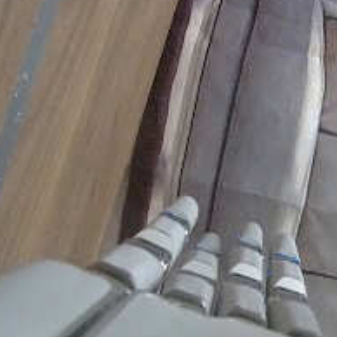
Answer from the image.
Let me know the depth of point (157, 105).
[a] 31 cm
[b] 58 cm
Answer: b
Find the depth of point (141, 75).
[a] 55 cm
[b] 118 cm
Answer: a
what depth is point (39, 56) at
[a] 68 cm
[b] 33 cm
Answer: b
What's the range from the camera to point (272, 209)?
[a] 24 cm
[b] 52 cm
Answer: b
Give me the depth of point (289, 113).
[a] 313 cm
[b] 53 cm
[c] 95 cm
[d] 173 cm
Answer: b
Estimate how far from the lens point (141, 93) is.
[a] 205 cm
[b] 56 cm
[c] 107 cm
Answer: b
